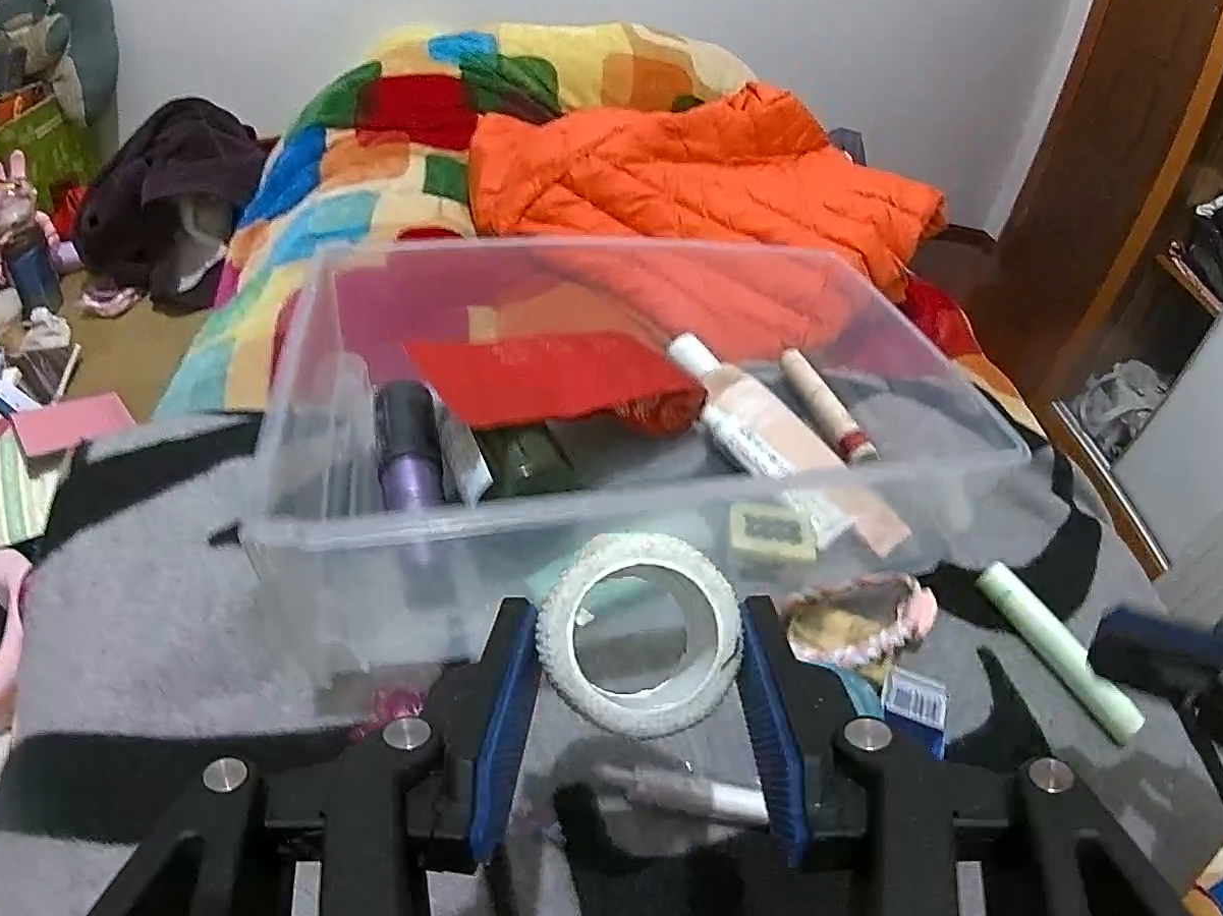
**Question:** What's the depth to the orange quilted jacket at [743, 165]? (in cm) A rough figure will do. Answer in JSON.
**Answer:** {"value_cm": 64}

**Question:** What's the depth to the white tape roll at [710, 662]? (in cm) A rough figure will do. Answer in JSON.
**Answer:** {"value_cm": 11}

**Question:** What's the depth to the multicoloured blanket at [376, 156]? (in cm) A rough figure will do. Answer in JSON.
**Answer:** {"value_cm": 63}

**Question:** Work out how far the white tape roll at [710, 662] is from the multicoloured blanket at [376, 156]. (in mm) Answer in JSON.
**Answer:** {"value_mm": 727}

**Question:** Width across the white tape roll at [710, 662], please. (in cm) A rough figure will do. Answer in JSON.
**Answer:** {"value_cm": 4}

